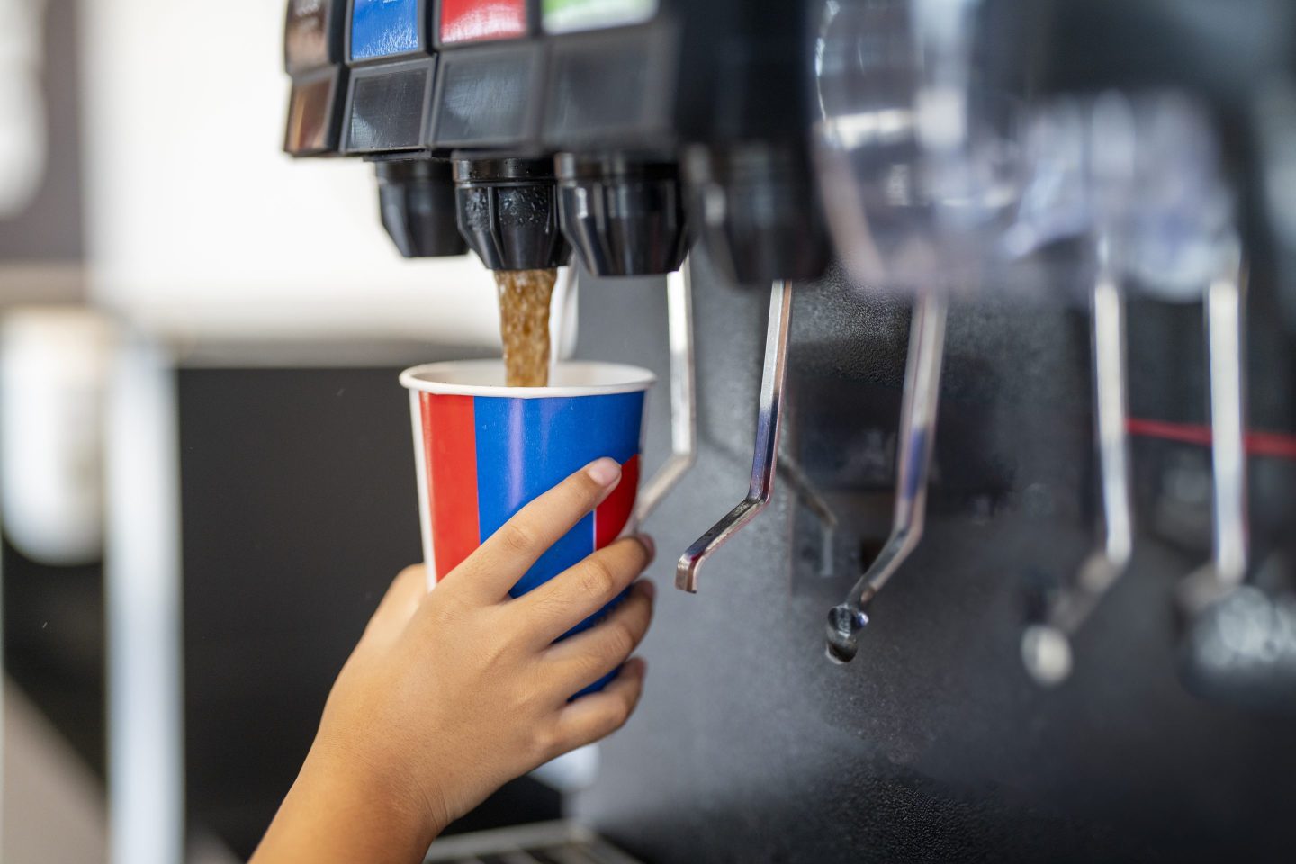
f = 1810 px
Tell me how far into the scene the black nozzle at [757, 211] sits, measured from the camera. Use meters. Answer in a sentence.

It's 0.474 m away.

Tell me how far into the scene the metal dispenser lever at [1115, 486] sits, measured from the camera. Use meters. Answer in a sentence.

It's 0.509 m away.

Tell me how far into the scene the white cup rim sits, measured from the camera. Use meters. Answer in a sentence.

It's 0.652 m away.

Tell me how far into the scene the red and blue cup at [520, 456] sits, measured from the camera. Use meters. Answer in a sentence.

It's 0.580 m away.

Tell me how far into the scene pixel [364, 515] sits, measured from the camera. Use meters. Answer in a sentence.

It's 0.734 m away.

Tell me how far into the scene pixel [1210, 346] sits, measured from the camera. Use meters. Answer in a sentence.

It's 0.484 m away.

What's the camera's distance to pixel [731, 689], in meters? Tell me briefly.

0.715 m, roughly.

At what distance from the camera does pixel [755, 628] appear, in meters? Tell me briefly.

0.693 m, roughly.

